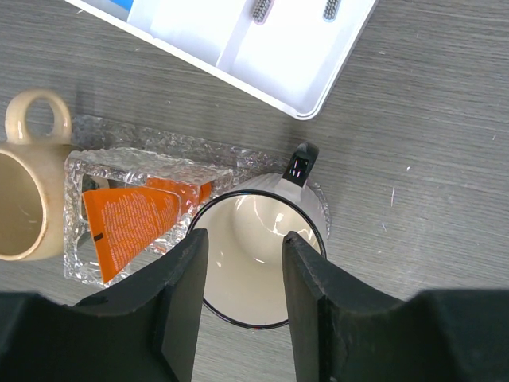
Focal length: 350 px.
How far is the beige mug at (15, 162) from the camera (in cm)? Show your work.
Actual size ~ 12.7 cm
Opposite edges: (4, 259), (24, 92)
Size in pixels = sqrt((24 - 4)**2 + (259 - 92)**2) = 168 px
Distance = focal length * actual size / size in pixels = 350 * 12.7 / 168 = 26.5 cm
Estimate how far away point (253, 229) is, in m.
0.242
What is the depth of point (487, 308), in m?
0.033
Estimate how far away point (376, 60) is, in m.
0.261
